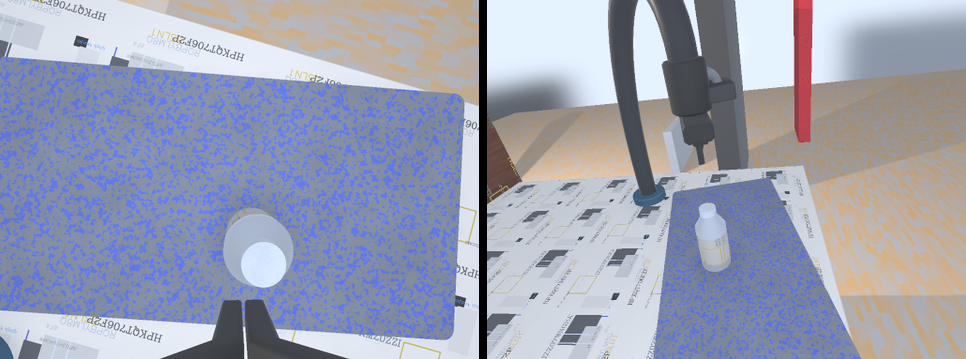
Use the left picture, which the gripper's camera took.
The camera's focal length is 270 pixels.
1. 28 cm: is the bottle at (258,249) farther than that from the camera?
no
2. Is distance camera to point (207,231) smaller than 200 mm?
no
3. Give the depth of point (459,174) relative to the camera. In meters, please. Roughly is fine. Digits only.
0.31
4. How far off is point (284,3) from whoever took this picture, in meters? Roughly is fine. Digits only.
0.95
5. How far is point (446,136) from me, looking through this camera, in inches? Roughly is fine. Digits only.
12
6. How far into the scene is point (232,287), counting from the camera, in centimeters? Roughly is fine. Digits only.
30
